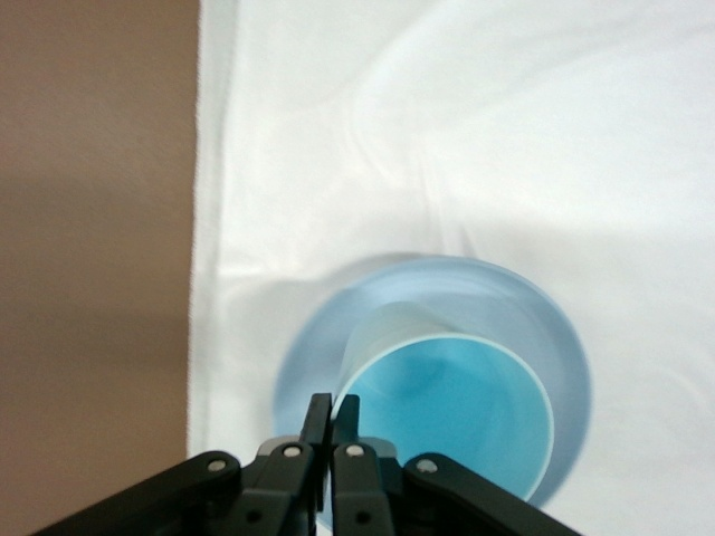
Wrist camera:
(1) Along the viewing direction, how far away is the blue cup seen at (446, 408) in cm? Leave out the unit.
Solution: 23.9
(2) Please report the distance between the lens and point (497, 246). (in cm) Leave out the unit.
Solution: 27.0
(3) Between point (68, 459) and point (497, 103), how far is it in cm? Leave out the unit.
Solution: 35.0
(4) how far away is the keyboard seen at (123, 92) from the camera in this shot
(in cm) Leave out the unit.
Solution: can't see any keyboard
